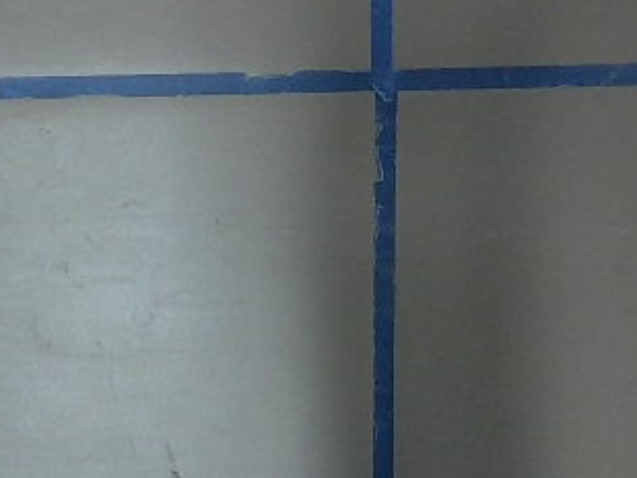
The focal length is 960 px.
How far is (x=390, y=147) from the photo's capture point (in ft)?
1.467

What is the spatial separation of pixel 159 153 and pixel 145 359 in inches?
3.99

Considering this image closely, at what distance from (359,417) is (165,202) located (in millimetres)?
142

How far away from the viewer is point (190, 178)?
1.453 feet

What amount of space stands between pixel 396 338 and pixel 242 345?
7.5 centimetres

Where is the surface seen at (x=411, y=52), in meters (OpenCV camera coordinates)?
(0.042, -0.085, 0.438)

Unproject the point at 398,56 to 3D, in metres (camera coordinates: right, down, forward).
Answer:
(0.036, -0.083, 0.438)

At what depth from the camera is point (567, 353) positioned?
1.560ft

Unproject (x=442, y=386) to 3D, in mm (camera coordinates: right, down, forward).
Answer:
(60, 72, 475)

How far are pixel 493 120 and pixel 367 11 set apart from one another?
0.077 meters

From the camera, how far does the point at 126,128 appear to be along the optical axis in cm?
43.6

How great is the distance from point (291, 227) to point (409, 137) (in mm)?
69

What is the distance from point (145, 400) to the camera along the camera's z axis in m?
0.465

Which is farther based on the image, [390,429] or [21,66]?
[390,429]

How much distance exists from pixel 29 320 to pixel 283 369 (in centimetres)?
12.5

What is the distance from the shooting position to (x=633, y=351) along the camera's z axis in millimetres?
477

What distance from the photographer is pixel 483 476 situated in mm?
487

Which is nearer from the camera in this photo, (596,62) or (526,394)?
(596,62)

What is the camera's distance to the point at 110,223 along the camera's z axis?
1.459 ft

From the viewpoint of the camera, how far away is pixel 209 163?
1.451ft

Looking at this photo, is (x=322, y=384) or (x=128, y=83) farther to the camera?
(x=322, y=384)
